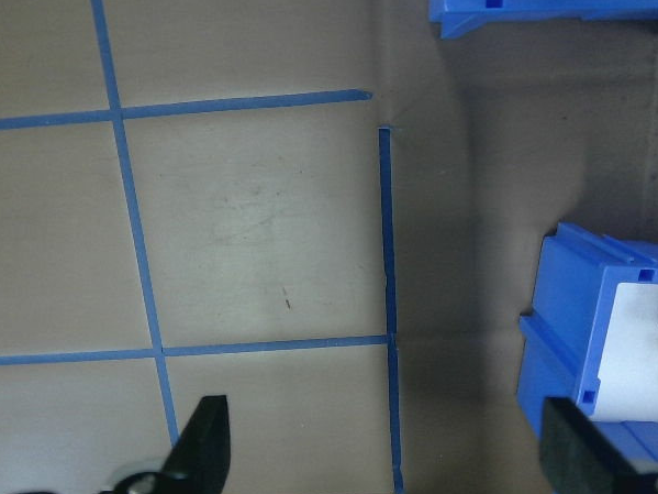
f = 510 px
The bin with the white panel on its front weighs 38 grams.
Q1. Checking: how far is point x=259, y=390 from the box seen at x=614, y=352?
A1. It comes to 35.1 centimeters.

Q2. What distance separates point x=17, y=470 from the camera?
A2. Close to 57.6 centimeters.

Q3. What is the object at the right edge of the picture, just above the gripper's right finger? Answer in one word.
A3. Bin

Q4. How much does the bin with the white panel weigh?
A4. 38 grams

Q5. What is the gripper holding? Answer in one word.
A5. Nothing

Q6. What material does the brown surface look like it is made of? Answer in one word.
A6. Cardboard

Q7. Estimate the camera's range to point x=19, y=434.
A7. The depth is 56.2 centimeters.

